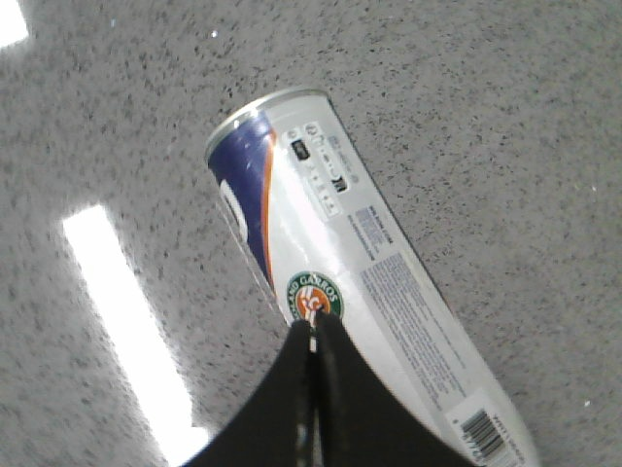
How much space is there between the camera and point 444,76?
0.326 meters

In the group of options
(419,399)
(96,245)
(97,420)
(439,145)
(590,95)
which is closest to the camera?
(419,399)

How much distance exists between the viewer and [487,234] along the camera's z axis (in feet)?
0.988

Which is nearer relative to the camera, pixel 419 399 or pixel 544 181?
pixel 419 399

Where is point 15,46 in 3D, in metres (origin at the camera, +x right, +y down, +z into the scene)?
(-0.176, -0.106, 0.290)

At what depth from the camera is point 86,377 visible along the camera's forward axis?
0.252 m

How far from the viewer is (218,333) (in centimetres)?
26.5

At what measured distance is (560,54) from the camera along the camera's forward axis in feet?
1.127

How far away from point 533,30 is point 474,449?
0.289 metres

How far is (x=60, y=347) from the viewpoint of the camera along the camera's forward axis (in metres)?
0.253

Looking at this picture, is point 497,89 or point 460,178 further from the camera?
point 497,89

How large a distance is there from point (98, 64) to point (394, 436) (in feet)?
0.967

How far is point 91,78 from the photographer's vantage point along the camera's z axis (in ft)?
0.957

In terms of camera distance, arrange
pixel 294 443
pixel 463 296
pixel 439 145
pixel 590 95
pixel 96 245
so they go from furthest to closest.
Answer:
pixel 590 95 → pixel 439 145 → pixel 463 296 → pixel 96 245 → pixel 294 443

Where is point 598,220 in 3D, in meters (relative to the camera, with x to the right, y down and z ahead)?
(0.189, -0.001, 0.314)

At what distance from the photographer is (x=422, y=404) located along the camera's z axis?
194 millimetres

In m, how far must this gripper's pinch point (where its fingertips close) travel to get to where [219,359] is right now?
0.160

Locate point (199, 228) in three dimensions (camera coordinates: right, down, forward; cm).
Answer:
(-6.3, 0.3, 27.8)

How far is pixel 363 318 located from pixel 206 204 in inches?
5.08

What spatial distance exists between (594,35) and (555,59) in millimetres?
41

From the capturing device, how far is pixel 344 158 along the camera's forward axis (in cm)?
21.1

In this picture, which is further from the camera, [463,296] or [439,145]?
[439,145]

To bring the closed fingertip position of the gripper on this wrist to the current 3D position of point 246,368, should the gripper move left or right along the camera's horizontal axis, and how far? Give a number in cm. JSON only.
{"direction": "left", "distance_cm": 3.7}

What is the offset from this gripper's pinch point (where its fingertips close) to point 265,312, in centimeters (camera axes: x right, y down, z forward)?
(-2.7, 1.9, 15.4)

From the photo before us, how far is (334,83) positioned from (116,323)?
19.7 centimetres

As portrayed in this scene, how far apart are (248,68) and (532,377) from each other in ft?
0.837

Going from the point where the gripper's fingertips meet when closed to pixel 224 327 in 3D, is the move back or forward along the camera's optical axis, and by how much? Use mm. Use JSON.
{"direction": "forward", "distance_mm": 150}
